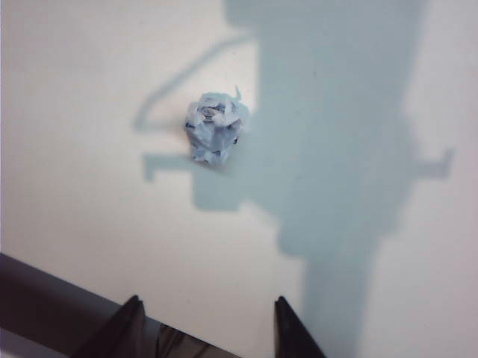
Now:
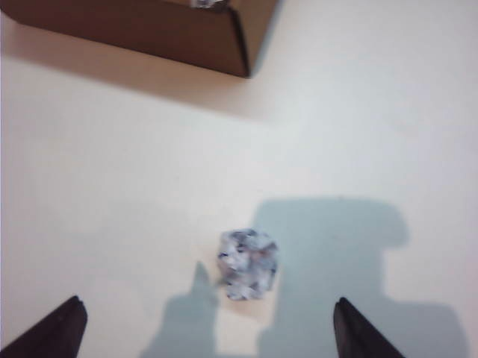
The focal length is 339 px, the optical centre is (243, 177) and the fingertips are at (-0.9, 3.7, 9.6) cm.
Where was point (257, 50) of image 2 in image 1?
out of view
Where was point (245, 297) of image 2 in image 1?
[207, 161]
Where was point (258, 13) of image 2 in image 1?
out of view
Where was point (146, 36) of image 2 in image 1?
out of view
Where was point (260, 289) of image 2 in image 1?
[221, 157]
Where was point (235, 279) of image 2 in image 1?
[200, 144]
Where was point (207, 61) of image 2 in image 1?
out of view
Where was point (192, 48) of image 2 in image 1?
out of view
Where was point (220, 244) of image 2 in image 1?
[188, 114]
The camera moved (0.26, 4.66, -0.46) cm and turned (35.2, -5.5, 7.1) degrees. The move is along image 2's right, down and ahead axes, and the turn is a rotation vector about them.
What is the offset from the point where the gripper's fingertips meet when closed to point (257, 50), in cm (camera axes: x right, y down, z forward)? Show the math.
Match in image 1: out of view, so can't triangulate
Depth ≈ 22.5 cm
Right of the camera = (x - centre x) * depth / focal length = (257 - 243) * 22.5 / 339 = 0.9 cm
Down from the camera = (y - centre y) * depth / focal length = (50 - 177) * 22.5 / 339 = -8.4 cm
Offset = (right, down, depth) - fingertips = (0.9, -8.4, 22.5) - (-0.9, 3.7, 9.6) = (1.8, -12.1, 12.9) cm
Would closing now pinch that exact spot? no
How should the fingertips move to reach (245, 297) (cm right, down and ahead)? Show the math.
Match in image 1: (207, 161)
Lens distortion: small
Corrected for the turn = (207, 161) rotated by (-35.2, 5.5, -7.1) degrees = (250, 396)
Shift in y = 396 - 297 = 99 px
Pixels from centre = 396 - 177 = 219 px
Depth = (focal length * move down - pixels from centre * move ahead) / shift = (339 * 4.66 - 219 * (-0.46)) / 99 = (1579.74 - (-100.74)) / 99 = 1680.48 / 99 = 17.0 cm
Right of the camera = (x - centre x) * depth / focal length = (245 - 243) * 17.0 / 339 = 0.1 cm
Down from the camera = (y - centre y) * depth / focal length = (297 - 177) * 17.0 / 339 = 6.0 cm
Offset = (right, down, depth) - fingertips = (0.1, 6.0, 17.0) - (-0.9, 3.7, 9.6) = (1.0, 2.3, 7.4) cm
Would closing now pinch that exact spot? no
